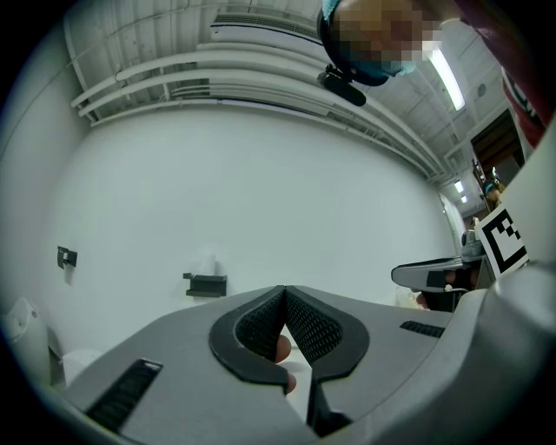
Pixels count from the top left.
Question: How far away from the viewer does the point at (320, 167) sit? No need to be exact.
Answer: 916 mm

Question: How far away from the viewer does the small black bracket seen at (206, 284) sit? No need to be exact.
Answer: 481 mm

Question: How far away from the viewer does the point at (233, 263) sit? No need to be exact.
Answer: 552 mm

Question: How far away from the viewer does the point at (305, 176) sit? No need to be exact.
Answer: 840 mm

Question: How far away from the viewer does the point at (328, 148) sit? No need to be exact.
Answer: 1047 mm

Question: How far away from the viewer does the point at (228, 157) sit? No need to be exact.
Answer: 751 mm

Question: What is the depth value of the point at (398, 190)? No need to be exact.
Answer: 1166 mm

